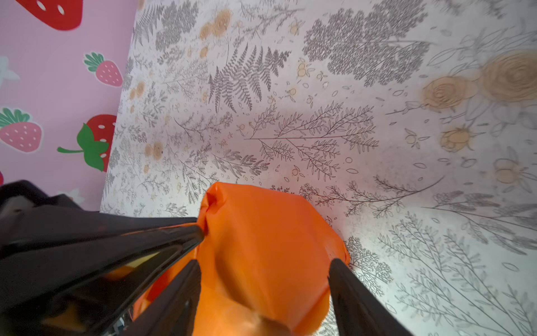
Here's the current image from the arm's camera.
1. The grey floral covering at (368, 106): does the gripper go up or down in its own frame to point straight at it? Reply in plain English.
For pointing at the grey floral covering at (368, 106), the required vertical shift in gripper coordinates is up.
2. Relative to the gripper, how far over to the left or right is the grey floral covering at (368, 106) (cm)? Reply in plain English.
Laterally, the grey floral covering at (368, 106) lies away from the gripper tips by 10.6 cm right.
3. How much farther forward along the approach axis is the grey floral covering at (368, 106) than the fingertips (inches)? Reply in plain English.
The remaining forward travel before the fingers are even with the grey floral covering at (368, 106) is 5.5 in.
